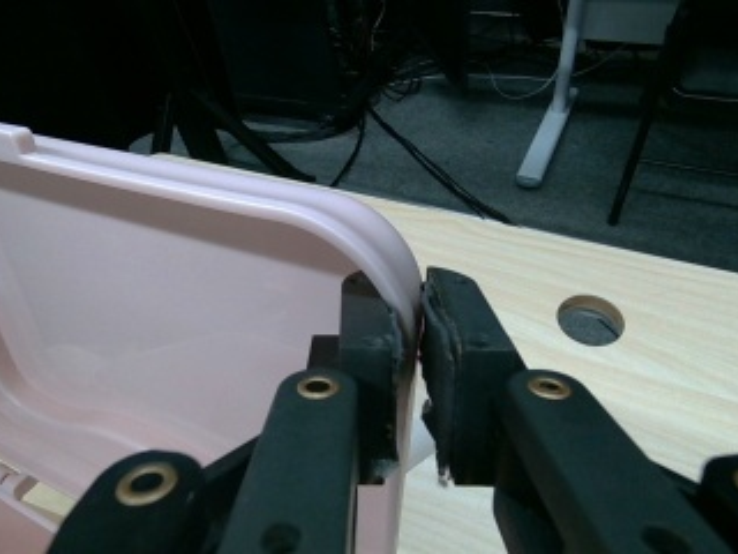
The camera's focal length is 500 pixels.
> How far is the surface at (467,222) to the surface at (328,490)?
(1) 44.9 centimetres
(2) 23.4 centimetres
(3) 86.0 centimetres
(1)
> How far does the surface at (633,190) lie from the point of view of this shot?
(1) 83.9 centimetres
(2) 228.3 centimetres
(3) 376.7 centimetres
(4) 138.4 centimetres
(4)
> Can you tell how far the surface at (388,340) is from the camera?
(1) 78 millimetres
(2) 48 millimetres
(1)
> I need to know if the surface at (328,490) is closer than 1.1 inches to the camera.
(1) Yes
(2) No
(2)
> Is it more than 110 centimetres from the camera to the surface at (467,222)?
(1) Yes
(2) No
(2)
